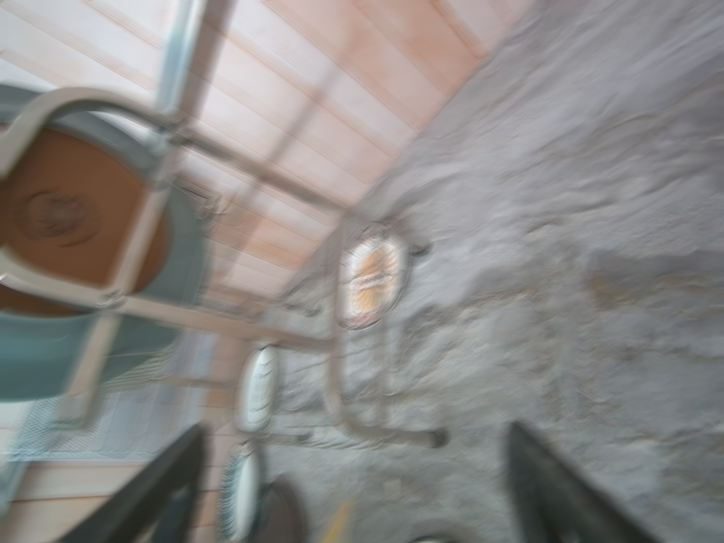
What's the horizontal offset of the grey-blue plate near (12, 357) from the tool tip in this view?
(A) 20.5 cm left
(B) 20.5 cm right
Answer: A
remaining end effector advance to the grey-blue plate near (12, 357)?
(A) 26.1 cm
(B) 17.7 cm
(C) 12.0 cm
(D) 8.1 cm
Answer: D
